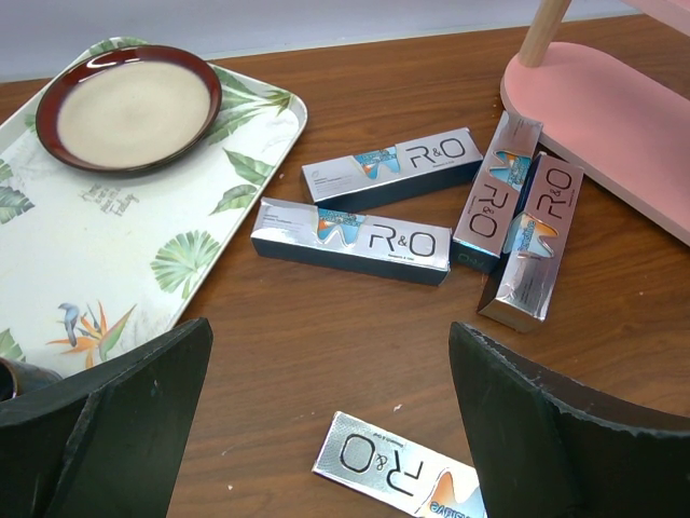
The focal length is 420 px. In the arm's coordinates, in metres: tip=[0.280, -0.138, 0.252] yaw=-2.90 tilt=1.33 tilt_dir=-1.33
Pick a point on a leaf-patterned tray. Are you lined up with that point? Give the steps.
Leaf-patterned tray: at (106, 256)
Going straight down, the gripper lands at: (334, 416)
Error right in the picture ≈ -0.228 m
Error up in the picture ≈ 0.152 m
Picture right, in the arm's axes = (cos(yaw), sin(yaw)) = (cos(-2.90), sin(-2.90)) = (-0.971, -0.239)
Picture up, in the arm's axes = (-sin(yaw), cos(yaw)) = (0.239, -0.971)
Move = error right * picture right + error up * picture up = -0.228 * (-0.971, -0.239) + 0.152 * (0.239, -0.971) = (0.258, -0.093) m
Target = tip + move = (0.280, -0.138) + (0.258, -0.093) = (0.538, -0.231) m
Length of the move = sqrt(0.258^2 + (-0.093)^2) = 0.274 m
Lined up (within 0.02 m)? 0.274 >= 0.02, so no
